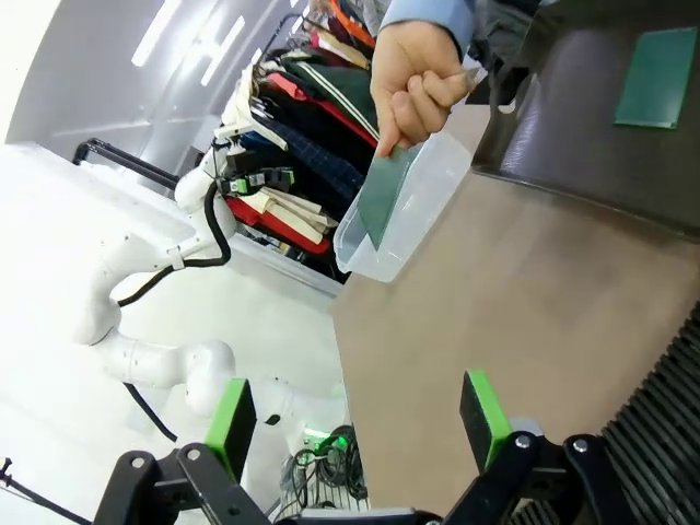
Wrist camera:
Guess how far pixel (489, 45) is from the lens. 1.52 metres
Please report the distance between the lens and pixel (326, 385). 2.18 metres
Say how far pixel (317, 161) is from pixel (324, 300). 0.77 metres
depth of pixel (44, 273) 1.75 metres
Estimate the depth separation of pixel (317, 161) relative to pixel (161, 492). 1.70 metres
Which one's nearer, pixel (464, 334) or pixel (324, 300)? pixel (464, 334)
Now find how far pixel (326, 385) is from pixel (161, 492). 2.17 metres
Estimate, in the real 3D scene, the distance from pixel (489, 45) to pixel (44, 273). 2.59 metres
